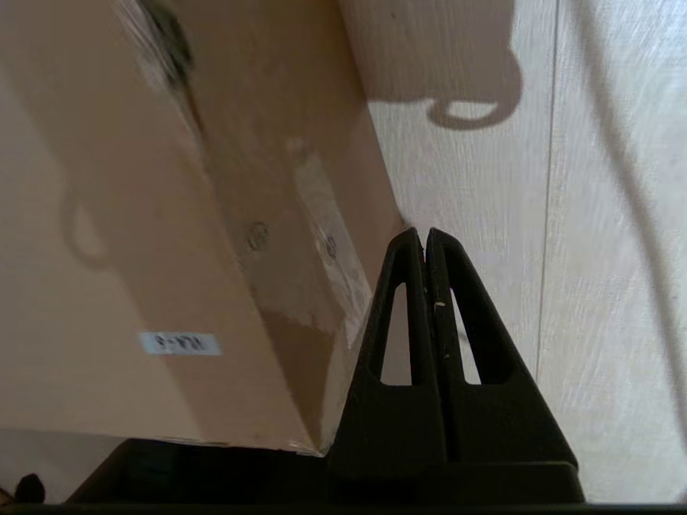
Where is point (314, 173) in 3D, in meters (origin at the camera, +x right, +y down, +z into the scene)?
(-0.013, -0.040, 0.222)

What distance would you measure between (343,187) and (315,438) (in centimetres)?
12.8

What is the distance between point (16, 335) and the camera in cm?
22.3

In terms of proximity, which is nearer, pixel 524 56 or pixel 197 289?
pixel 197 289

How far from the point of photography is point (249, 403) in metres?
0.199

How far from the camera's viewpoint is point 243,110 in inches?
6.80

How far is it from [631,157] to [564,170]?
0.040m

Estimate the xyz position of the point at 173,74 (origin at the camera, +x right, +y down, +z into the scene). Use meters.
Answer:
(-0.051, -0.056, 0.145)

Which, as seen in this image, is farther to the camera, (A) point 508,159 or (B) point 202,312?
(A) point 508,159

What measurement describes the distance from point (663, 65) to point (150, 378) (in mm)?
309

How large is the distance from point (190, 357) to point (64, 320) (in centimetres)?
6.0

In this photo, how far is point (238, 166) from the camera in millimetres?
169

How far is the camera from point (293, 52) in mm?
213

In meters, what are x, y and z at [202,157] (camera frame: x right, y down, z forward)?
(-0.045, -0.032, 0.152)

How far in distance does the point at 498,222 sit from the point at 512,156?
55mm

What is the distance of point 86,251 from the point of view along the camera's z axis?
181 mm

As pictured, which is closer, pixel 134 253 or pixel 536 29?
pixel 134 253

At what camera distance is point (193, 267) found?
17.1 cm

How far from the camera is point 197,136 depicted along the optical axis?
151 mm

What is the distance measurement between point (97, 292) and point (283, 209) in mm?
79

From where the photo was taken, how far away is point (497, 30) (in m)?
0.257
